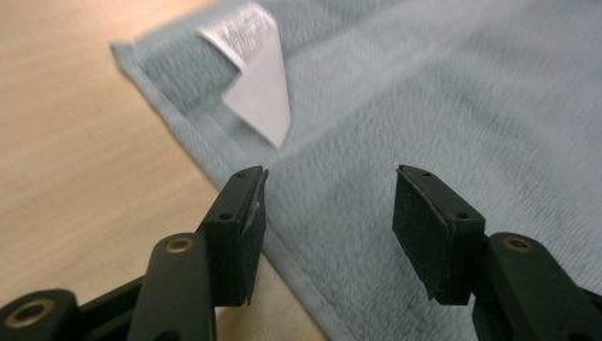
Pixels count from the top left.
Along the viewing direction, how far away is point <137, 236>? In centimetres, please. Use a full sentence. Point <137, 236> is at a depth of 10.9 centimetres.
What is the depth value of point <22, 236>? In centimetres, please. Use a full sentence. Point <22, 236> lies at roughly 10.4 centimetres from the camera.
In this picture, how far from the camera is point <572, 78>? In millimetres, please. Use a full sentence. Looking through the camera, point <572, 78> is about 190 millimetres away.
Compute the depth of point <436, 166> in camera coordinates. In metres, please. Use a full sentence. From the lens, point <436, 166> is about 0.137 metres away.
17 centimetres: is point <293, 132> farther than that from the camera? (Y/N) N
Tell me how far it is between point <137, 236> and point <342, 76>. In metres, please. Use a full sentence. distance from point <137, 236> to point <342, 76> is roughly 0.122 metres
